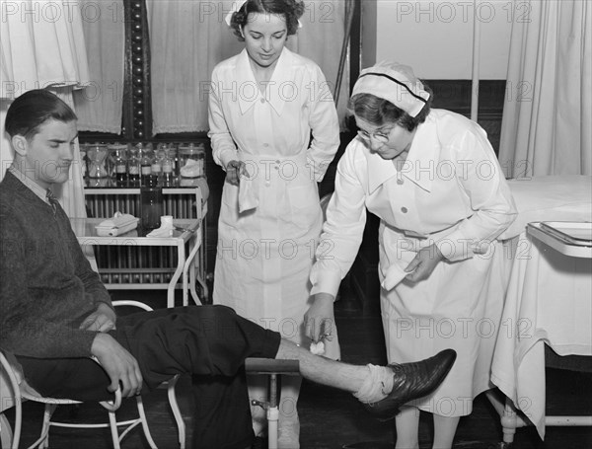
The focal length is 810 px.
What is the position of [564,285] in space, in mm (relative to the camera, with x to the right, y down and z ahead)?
(792, 180, 2377)

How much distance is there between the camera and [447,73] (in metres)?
3.84

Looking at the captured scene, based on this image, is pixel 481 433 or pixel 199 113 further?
pixel 199 113

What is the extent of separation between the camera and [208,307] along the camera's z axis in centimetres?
221

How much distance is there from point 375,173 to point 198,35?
102 inches

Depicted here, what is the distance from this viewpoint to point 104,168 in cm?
442

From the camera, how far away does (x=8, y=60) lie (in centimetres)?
263

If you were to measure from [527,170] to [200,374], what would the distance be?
2085 mm

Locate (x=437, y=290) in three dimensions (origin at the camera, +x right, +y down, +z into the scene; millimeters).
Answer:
(391, 183, 2230)

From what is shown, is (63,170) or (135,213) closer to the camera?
(63,170)

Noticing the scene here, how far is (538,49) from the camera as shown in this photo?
144 inches

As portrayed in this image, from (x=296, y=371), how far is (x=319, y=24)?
3.16m

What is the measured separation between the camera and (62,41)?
281cm

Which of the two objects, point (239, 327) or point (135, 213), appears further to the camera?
point (135, 213)

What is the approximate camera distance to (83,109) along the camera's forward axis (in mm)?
4570

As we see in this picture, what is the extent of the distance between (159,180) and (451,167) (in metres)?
2.51

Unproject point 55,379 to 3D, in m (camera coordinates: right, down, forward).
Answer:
(-0.61, 0.39, 2.04)

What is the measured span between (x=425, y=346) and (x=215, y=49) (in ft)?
8.89

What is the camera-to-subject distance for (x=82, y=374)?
6.73 feet

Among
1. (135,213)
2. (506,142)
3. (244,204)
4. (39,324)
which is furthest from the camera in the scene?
(135,213)

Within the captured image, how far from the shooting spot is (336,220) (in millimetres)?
2277

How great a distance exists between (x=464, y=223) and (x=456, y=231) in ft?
0.11

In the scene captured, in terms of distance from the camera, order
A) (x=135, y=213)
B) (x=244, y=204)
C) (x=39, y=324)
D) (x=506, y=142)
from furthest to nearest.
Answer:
1. (x=135, y=213)
2. (x=506, y=142)
3. (x=244, y=204)
4. (x=39, y=324)
